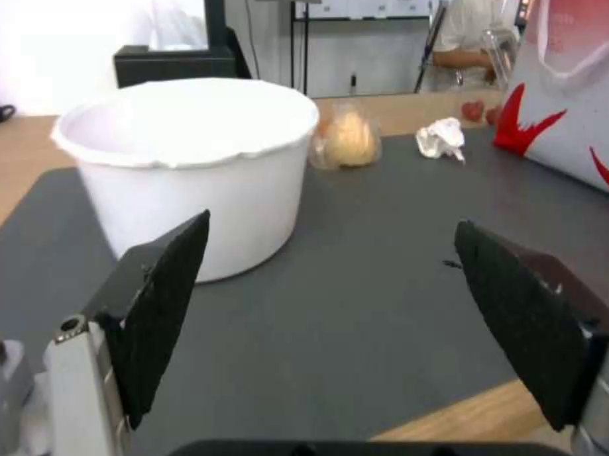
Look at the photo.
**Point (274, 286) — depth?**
roughly 0.275 metres

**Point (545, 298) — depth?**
roughly 0.084 metres

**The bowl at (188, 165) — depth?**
roughly 0.214 metres

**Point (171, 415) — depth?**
roughly 0.190 metres

